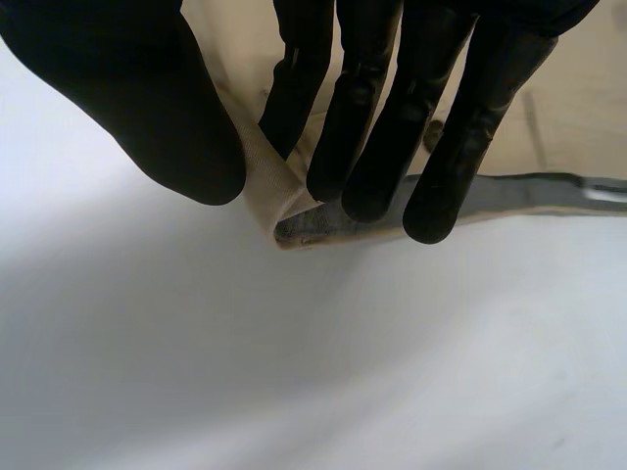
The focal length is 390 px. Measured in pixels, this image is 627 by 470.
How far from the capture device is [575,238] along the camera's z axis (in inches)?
10.09

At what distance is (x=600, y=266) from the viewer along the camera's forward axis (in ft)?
0.840

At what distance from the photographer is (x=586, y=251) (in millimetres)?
256

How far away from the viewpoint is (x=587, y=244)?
0.257 metres
